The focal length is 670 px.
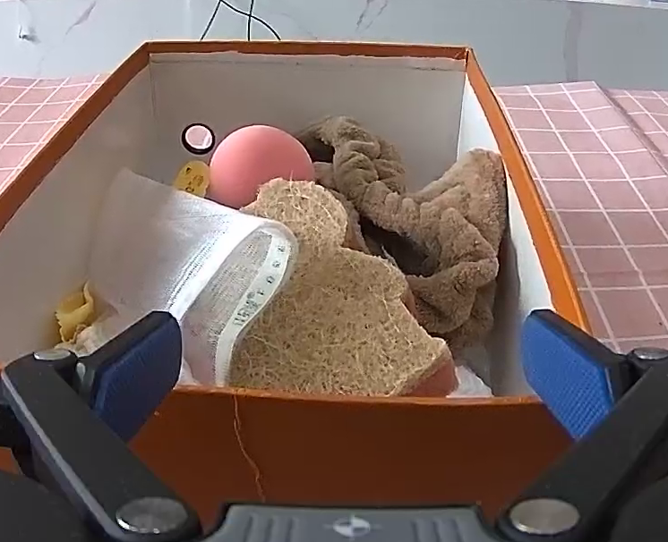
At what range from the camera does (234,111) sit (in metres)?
0.435

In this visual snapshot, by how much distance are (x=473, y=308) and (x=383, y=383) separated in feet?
0.264

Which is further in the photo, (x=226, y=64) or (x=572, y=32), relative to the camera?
(x=572, y=32)

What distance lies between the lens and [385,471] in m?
0.192

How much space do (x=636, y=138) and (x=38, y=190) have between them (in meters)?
0.503

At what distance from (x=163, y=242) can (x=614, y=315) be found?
257 mm

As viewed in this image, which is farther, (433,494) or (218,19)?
(218,19)

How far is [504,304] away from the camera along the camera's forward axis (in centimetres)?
29.0

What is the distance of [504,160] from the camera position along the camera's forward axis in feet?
0.978

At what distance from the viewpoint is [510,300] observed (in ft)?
0.903

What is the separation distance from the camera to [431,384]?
224 millimetres

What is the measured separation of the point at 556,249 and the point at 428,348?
56 mm

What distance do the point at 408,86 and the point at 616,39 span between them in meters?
1.319

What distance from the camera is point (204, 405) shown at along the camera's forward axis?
179 mm

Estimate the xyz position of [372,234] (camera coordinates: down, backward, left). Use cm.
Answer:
(-1.8, -33.2, -1.9)

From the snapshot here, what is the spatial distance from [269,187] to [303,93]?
6.18 inches

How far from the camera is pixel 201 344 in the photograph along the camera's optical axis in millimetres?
241

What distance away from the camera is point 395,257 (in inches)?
12.67

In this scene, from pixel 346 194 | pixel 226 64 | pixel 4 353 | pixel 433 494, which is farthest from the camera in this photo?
pixel 226 64

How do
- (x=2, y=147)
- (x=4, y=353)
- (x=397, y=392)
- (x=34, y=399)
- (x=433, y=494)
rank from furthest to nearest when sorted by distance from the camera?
(x=2, y=147)
(x=4, y=353)
(x=397, y=392)
(x=433, y=494)
(x=34, y=399)

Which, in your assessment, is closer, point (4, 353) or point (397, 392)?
point (397, 392)

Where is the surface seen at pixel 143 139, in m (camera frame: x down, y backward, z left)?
(-0.083, -0.416, 0.124)

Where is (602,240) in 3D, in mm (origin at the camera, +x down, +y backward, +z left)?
(-17, -434, -184)
